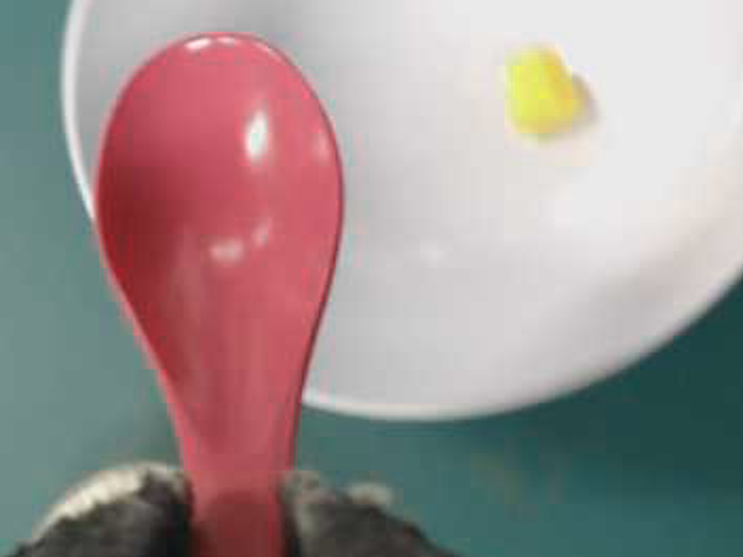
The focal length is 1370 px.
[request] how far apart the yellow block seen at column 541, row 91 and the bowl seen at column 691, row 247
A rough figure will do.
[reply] 5 cm
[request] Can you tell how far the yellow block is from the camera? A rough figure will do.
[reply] 30 cm
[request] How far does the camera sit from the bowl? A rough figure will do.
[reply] 27 cm
